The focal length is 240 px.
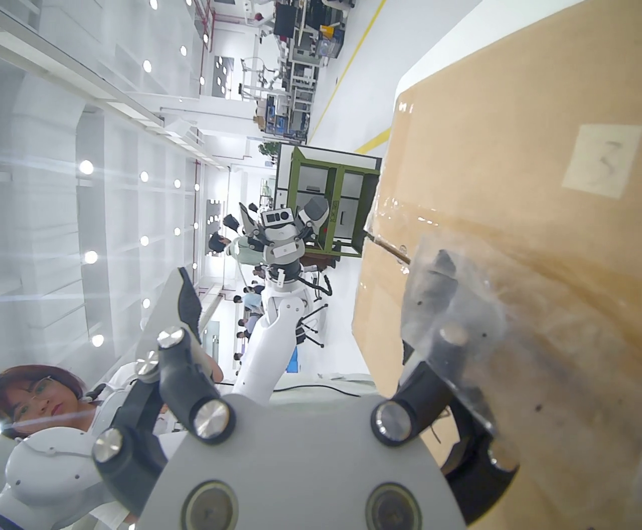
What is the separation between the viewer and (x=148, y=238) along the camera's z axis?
16.281ft

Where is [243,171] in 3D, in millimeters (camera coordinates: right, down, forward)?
(-1790, -2145, 6018)

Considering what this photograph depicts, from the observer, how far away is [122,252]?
4316mm

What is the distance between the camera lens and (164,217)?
5424 millimetres

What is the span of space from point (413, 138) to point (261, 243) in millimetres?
280

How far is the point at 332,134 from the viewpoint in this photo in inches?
125.79

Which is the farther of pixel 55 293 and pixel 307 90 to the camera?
pixel 307 90

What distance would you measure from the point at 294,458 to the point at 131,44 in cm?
571.3

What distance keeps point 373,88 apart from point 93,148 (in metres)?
4.26

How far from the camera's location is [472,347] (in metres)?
0.07

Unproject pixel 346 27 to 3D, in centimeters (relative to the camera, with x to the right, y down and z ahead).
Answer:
(42.4, -298.5, 293.5)

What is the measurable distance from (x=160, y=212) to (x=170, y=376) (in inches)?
248.64

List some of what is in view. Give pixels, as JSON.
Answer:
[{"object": "box", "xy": [501, 149]}]

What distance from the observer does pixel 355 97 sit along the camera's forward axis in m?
2.49

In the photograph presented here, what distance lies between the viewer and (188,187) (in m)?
6.21

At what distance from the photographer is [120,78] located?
11.479 feet

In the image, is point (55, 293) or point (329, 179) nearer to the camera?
point (329, 179)

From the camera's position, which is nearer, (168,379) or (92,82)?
(168,379)
